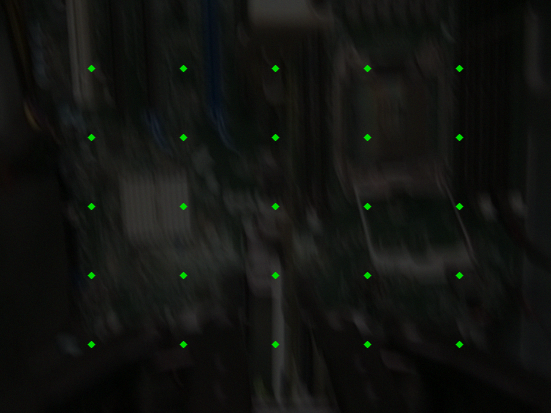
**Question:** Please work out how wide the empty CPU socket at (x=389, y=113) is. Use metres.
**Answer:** 0.077

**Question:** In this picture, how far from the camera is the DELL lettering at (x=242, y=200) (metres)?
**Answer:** 0.294

